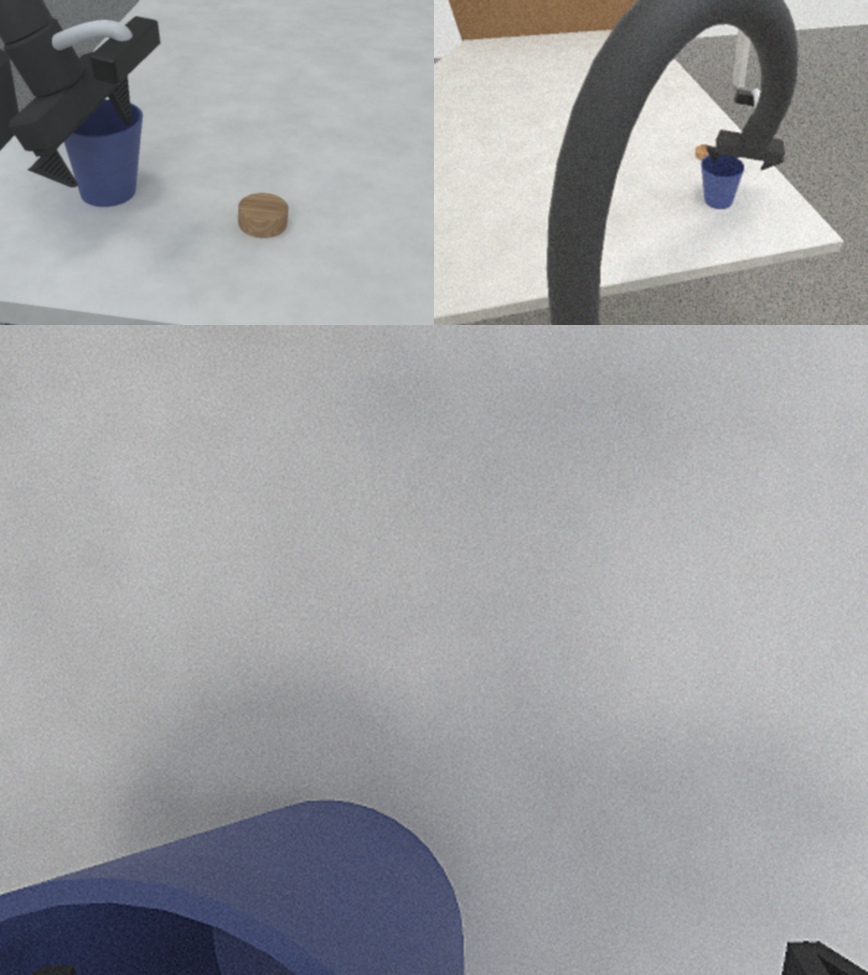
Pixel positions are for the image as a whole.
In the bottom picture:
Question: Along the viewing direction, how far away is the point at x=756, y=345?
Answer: 16.8 centimetres.

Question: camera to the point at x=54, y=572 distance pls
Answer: 19.7 centimetres.

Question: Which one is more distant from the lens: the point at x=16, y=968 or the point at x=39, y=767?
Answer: The point at x=39, y=767.

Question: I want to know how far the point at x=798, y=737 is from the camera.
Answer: 17.2 centimetres.

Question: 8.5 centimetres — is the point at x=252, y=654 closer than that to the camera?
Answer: No.

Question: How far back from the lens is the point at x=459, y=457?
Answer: 17.9 centimetres.

